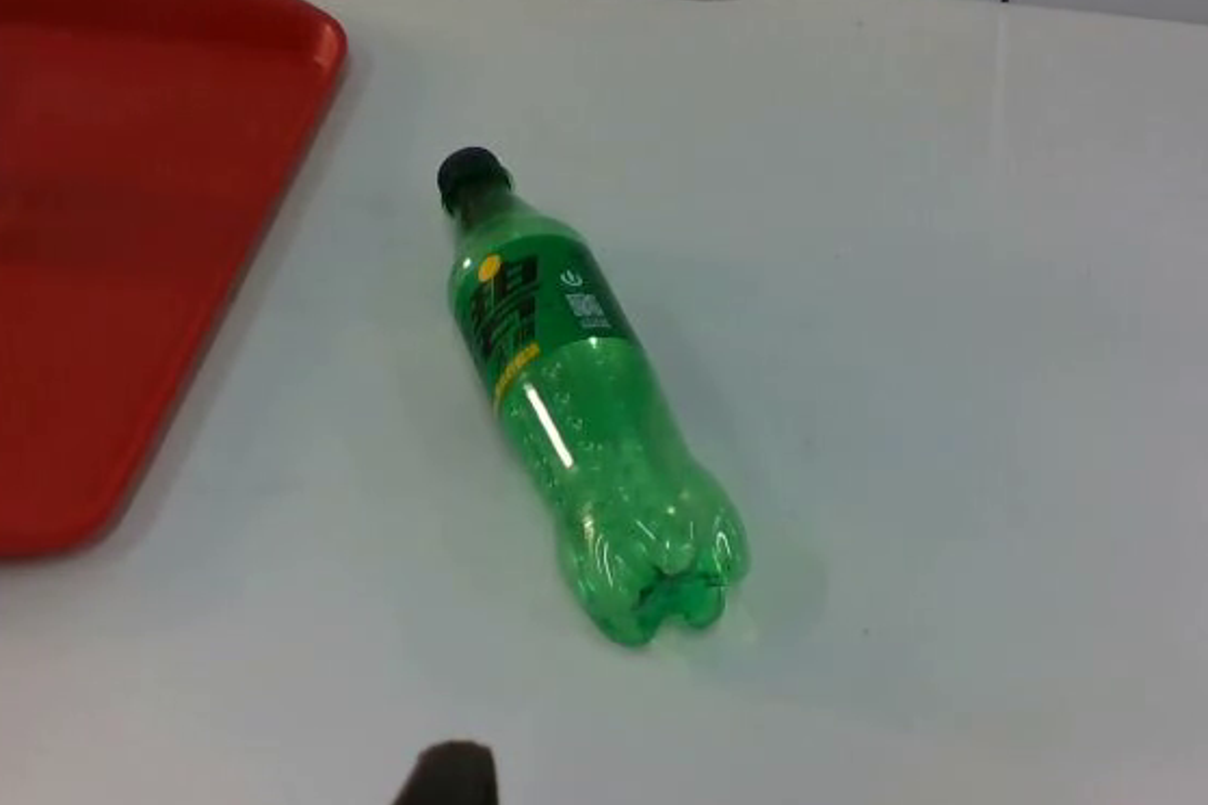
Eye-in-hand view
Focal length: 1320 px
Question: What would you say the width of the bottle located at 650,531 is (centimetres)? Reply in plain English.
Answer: Around 5.7 cm, I'd say.

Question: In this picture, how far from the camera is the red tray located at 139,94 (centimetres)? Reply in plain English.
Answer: 66.5 cm or so.

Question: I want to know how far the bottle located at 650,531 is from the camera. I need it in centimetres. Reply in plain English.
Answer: That's 43.8 cm.

